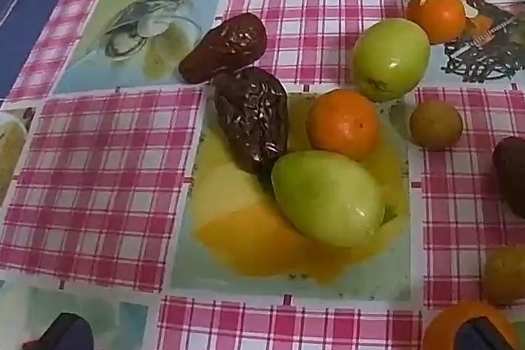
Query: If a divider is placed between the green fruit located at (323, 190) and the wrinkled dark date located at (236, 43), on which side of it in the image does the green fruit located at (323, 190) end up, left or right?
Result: right
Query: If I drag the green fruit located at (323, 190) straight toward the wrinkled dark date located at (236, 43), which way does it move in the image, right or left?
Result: left
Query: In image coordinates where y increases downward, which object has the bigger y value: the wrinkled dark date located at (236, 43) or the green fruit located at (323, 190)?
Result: the green fruit
